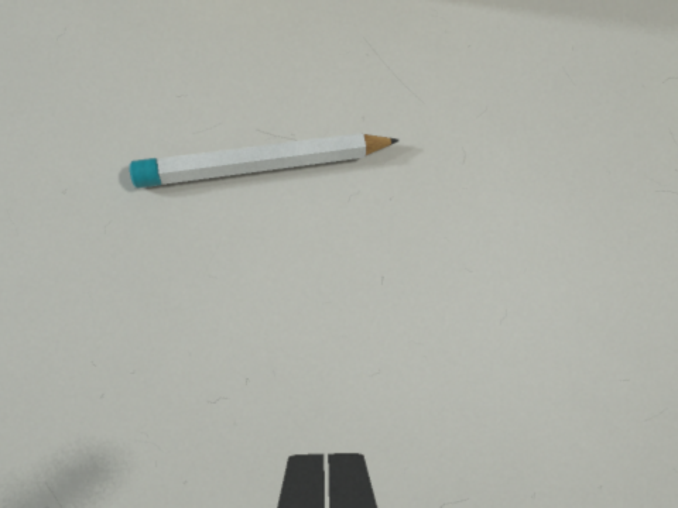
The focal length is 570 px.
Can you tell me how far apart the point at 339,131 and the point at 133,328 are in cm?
11.4

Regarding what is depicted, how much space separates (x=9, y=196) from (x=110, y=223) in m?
0.040

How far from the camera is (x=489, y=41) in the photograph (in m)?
0.261

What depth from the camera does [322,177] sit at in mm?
237

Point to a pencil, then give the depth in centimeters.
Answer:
(254, 158), 22.5 centimeters

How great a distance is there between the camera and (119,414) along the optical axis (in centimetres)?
20.9

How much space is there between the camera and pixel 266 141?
238 mm

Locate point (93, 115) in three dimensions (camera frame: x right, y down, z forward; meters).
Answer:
(-0.099, -0.056, 0.231)

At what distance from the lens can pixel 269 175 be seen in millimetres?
235

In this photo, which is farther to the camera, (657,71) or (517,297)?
(657,71)

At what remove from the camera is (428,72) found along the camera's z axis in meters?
0.253

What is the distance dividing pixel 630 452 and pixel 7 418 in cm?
23.6

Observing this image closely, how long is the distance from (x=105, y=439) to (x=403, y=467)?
0.110m

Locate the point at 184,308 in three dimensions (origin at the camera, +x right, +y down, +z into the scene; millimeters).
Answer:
(-59, 21, 219)

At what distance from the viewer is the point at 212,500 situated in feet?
0.677

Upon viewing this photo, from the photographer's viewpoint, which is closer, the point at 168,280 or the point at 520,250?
the point at 168,280

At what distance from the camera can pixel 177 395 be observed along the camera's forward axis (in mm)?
212

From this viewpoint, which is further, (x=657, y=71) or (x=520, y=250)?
(x=657, y=71)
